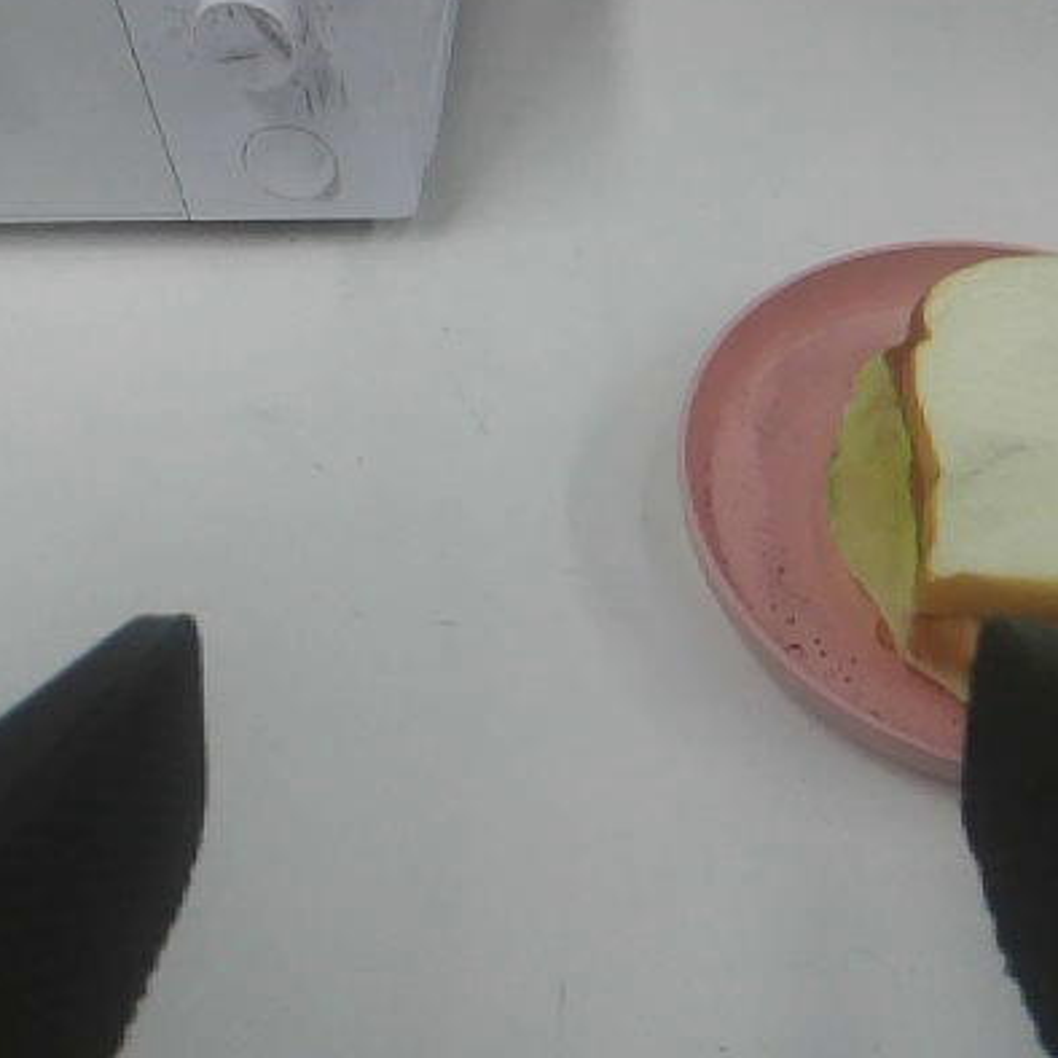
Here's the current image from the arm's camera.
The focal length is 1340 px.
Q: Rotate this picture by 180°. Which side is the small round button at x=288, y=159 on relative to the sandwich, left or right?
A: right
Q: When the wrist drifts right in the image from above the small round button at x=288, y=159, is it going away from or toward the sandwich?
A: toward
Q: If a gradient fades the image to black at its top edge, which of the sandwich or the small round button at x=288, y=159 would be dimmed more?
A: the small round button
Q: Turning the photo upside down by spinning it 180 degrees, on which side would the pink plate at x=772, y=388 appear, right or left?
A: left
Q: Which of the sandwich or the small round button at x=288, y=159 has the larger y coordinate if y increases upward in the image?
A: the small round button
